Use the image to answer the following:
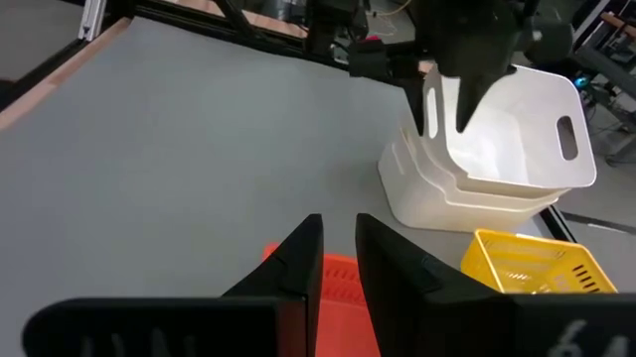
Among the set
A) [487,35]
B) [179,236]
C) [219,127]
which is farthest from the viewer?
[219,127]

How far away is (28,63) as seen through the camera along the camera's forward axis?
0.448 meters

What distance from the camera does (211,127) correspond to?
447 mm

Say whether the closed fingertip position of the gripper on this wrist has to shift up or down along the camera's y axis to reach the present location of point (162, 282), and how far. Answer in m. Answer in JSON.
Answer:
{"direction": "down", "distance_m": 0.076}

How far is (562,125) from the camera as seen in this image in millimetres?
423

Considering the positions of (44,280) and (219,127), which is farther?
(219,127)

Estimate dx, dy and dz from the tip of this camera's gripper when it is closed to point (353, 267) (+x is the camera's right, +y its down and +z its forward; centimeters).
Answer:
(2.7, 5.8, 16.2)

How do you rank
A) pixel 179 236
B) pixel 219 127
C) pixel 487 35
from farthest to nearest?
pixel 219 127
pixel 179 236
pixel 487 35

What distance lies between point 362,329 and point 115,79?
1.556 ft

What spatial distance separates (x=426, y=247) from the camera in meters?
0.389

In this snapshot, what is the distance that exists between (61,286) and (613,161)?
318.8cm

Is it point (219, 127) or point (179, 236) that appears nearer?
point (179, 236)

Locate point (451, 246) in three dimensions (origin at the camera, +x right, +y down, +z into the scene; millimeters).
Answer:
(180, 88, 401)

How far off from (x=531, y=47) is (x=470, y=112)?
72 mm

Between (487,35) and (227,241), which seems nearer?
(487,35)

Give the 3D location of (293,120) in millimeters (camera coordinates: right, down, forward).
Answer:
(-24, -89, 507)

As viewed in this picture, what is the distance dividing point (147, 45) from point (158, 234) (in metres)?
0.402

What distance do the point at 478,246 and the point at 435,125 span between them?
13.9 cm

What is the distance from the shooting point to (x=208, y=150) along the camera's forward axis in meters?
0.414

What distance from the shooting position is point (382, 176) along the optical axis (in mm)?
453

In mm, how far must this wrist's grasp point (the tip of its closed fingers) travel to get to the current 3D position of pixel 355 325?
224

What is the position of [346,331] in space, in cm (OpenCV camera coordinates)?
(3.4, 14.1, 29.0)

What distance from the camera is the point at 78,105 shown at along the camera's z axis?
413 millimetres

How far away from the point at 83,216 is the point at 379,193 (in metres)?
0.340

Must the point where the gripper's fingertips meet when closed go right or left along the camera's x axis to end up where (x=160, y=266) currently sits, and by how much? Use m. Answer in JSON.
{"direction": "left", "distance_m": 0.148}

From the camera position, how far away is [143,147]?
0.391 m

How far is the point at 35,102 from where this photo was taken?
397mm
